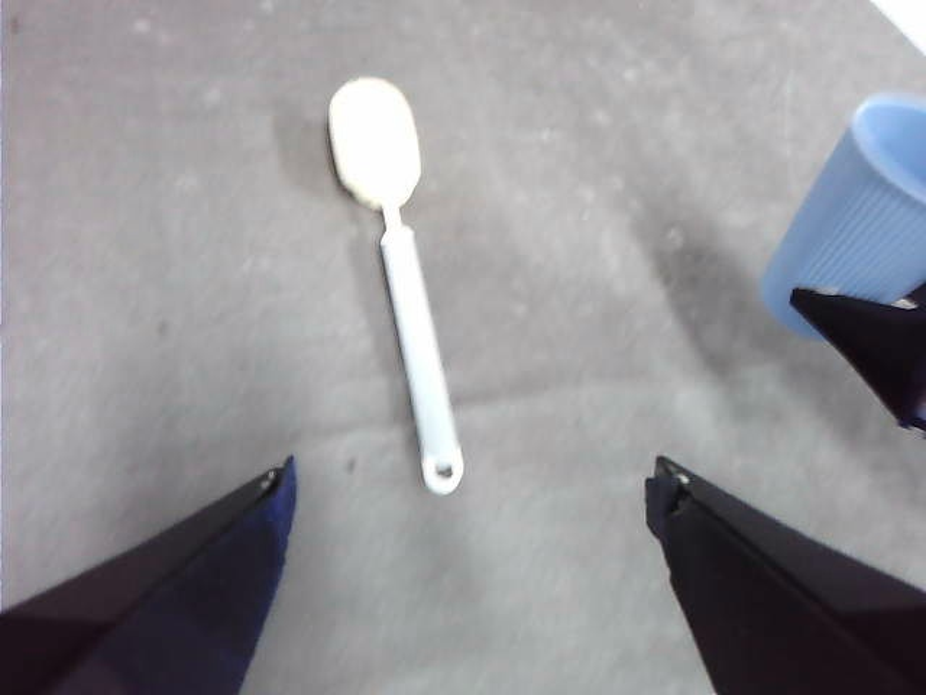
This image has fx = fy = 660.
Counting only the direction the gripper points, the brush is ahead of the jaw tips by 233 mm.
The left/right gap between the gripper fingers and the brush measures 34 mm left.
